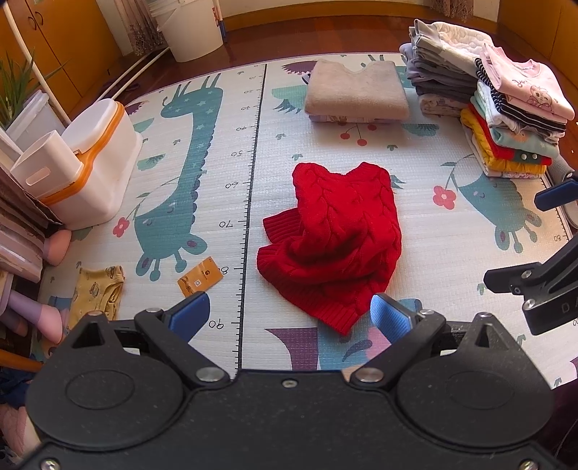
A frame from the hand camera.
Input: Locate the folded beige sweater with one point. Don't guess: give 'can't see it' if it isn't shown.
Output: column 356, row 90
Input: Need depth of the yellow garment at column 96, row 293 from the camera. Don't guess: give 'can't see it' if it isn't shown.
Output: 19.2 inches
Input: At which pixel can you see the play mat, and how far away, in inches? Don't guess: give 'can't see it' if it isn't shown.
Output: column 224, row 203, 22.4 inches
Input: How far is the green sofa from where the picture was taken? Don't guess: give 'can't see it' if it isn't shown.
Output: can't see it
